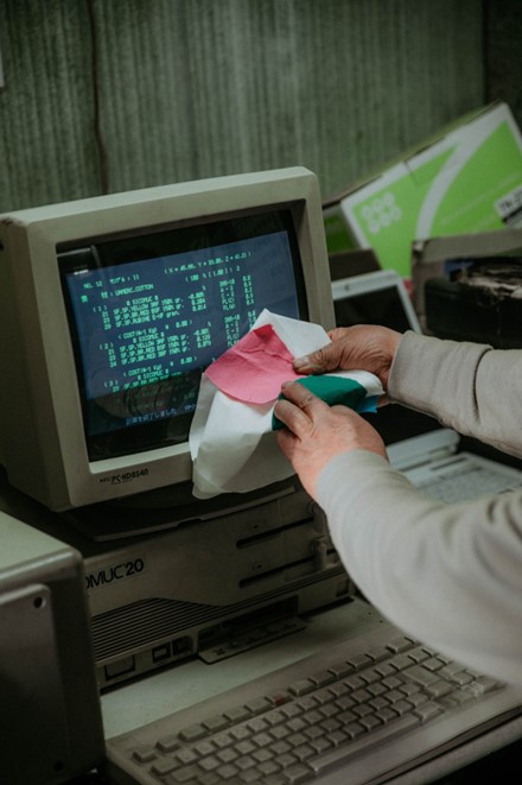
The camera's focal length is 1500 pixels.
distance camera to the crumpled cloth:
1.60 metres.
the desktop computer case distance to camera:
1.70 metres.
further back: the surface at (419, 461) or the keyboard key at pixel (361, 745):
The surface at (419, 461).
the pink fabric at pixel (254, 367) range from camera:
1.64 metres.
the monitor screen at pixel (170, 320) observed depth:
1.62 metres.
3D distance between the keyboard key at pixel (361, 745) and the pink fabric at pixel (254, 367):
0.42 metres.
